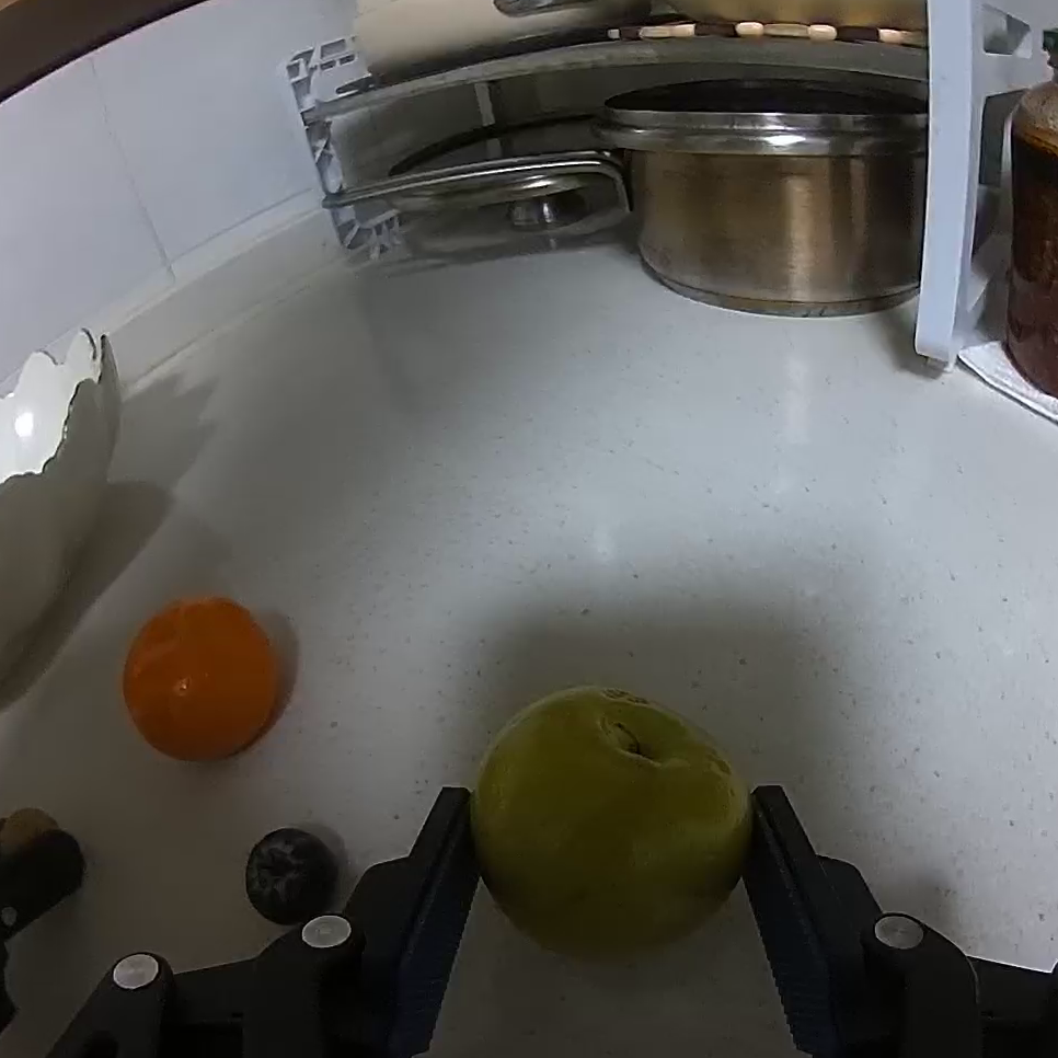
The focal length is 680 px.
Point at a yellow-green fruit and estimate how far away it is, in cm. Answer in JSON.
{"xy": [609, 818], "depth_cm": 9.3}
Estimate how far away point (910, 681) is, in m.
0.149
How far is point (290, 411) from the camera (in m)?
0.278
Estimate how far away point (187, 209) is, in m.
0.336
